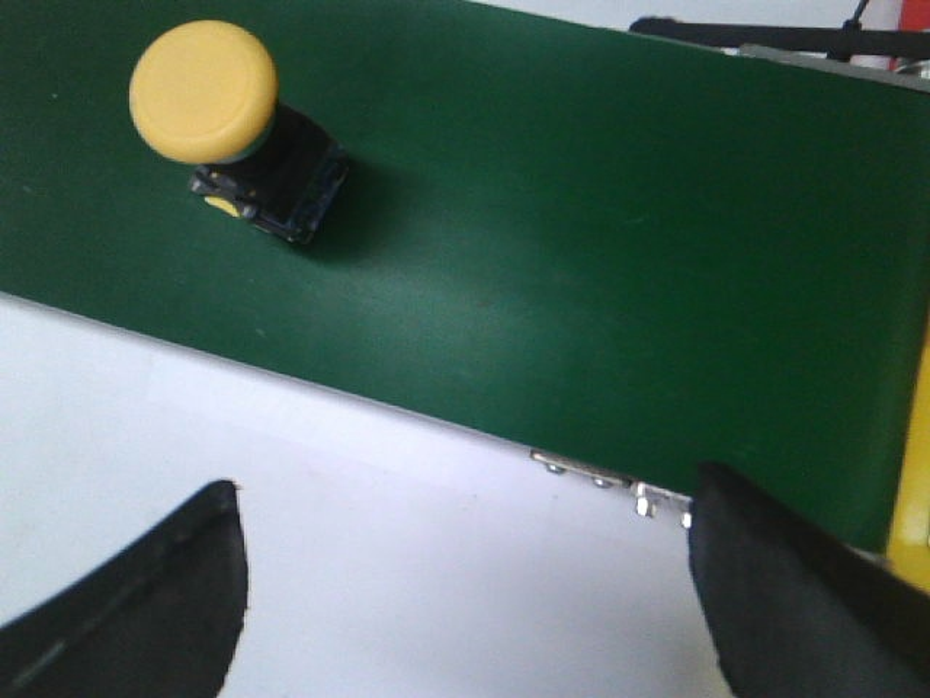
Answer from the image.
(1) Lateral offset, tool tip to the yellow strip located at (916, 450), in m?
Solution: 0.141 meters right.
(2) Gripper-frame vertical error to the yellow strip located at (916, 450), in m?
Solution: 0.045 meters down.
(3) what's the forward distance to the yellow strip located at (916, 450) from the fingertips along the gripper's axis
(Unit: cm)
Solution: About 10.5 centimeters.
